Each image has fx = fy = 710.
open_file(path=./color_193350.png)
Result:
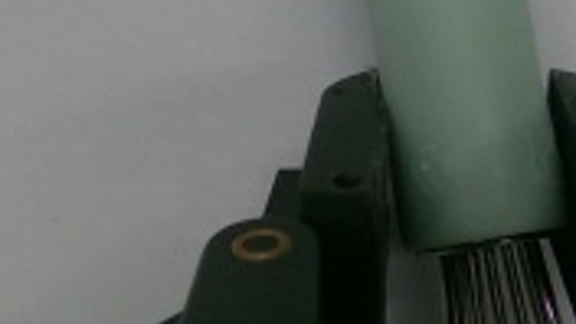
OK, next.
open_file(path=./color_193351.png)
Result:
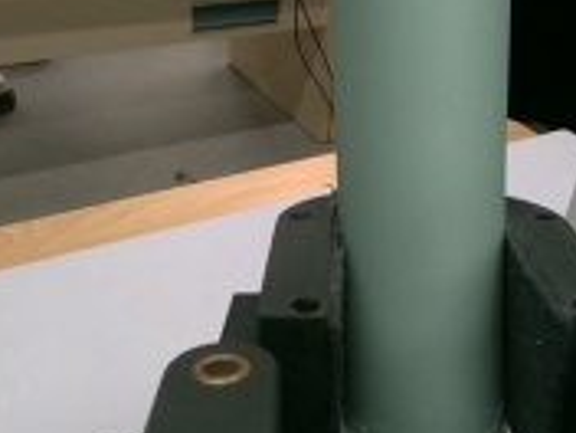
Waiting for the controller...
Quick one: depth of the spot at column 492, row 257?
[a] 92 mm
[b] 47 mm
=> a
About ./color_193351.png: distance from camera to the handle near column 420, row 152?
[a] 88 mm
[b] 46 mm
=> a
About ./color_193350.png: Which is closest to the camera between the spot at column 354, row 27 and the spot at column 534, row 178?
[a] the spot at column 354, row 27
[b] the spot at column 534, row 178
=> b
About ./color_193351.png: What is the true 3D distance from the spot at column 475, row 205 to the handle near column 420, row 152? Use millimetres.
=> 10 mm
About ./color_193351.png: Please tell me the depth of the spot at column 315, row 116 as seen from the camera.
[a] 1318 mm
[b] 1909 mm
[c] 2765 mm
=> b
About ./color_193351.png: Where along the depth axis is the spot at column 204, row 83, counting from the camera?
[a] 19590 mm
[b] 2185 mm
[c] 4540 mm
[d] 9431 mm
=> b
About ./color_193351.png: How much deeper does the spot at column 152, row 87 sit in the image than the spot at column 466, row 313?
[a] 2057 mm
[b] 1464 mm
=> a
